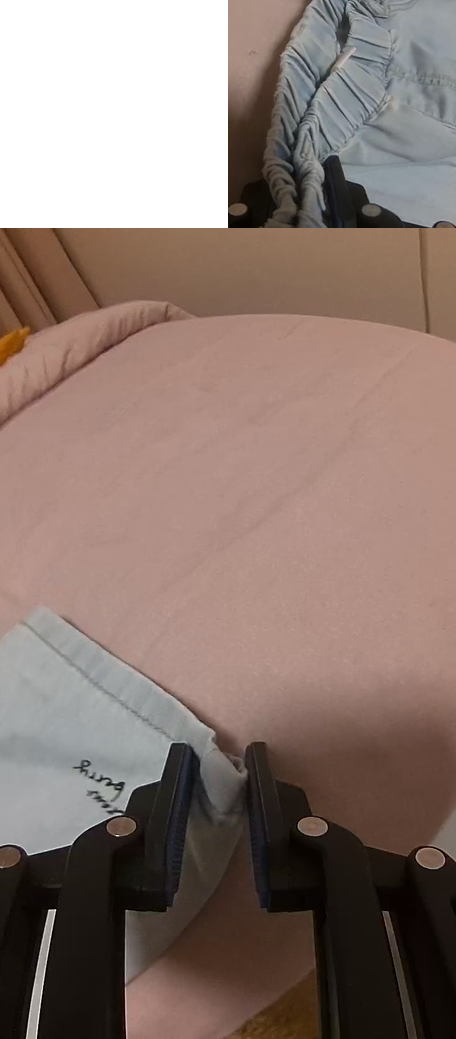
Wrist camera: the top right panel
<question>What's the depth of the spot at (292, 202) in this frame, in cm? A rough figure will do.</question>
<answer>8 cm</answer>
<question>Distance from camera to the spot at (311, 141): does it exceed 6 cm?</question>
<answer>Yes</answer>
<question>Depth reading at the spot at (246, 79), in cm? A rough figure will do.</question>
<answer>12 cm</answer>
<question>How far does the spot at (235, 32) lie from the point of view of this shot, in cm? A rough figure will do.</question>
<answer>12 cm</answer>
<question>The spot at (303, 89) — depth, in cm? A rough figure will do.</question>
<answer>12 cm</answer>
